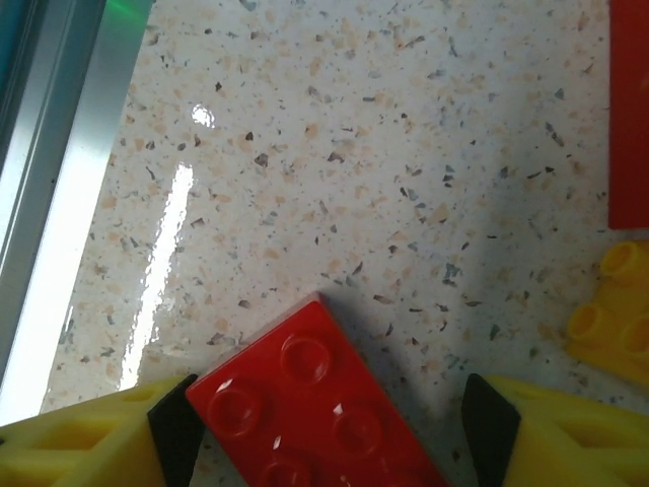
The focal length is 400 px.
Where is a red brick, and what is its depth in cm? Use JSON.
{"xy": [314, 401], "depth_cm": 8.1}
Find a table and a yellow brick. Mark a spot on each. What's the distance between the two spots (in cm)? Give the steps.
Table: at (355, 152), depth ≈ 9.6 cm
Yellow brick: at (611, 309), depth ≈ 8.6 cm
Difference across the image ≈ 6.6 cm
Depth difference = 9.6 − 8.6 = 1.0 cm
Total distance = √(difference across the image² + depth difference²) = √(6.6² + 1.0²) = 6.7 cm
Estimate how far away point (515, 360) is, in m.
0.096
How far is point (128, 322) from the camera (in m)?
0.095
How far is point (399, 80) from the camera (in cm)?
9.6
